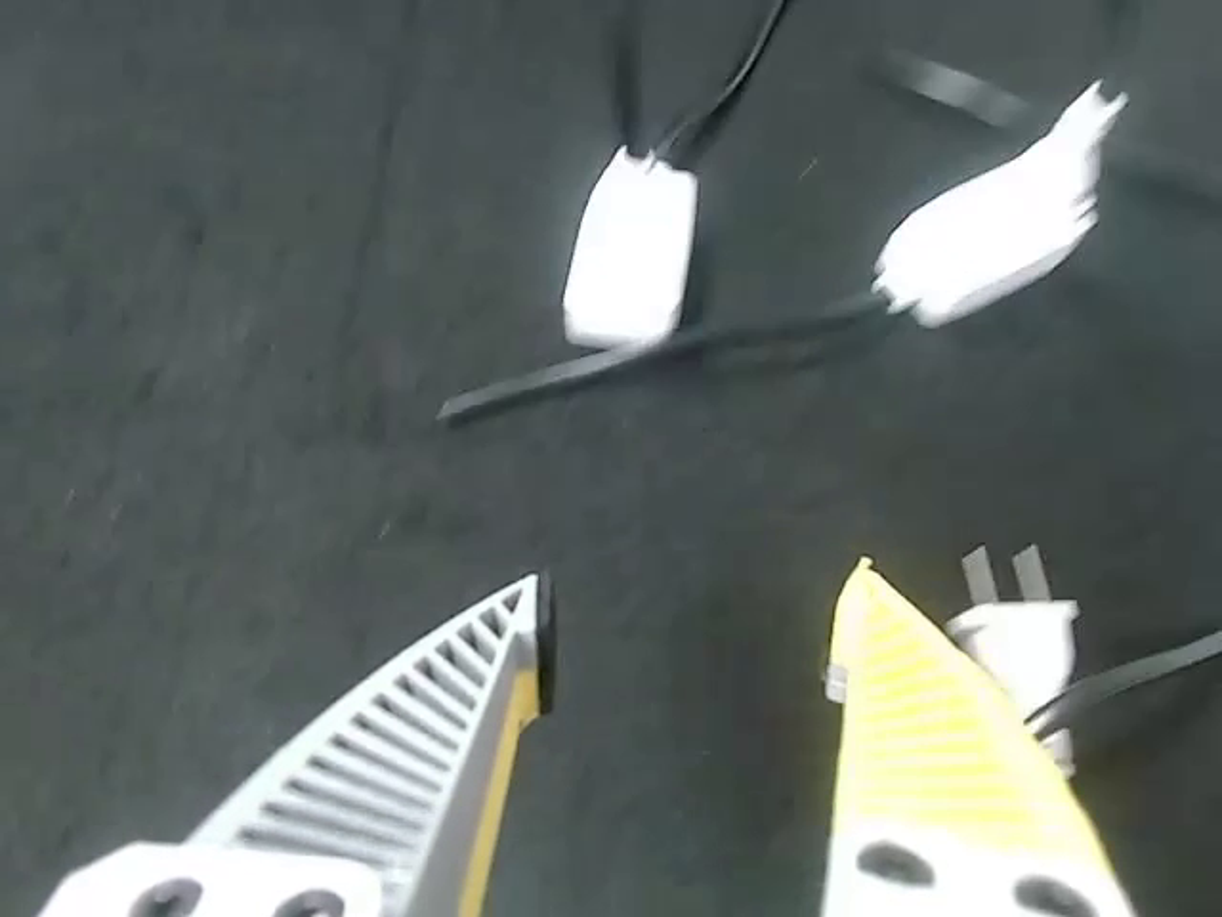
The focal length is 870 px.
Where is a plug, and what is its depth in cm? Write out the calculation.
Location: (1003, 228)
Edge pixels: (986, 172), (1053, 267)
Size in the image = √((1053 - 986)² + (267 - 172)²) = 116 px
Real size ≈ 3.4 cm
Distance from the camera = focal length × real size / size in the image = 870 × 3.4 / 116 = 25.5 cm
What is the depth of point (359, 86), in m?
0.29
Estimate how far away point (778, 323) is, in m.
0.25
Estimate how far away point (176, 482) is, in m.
0.23
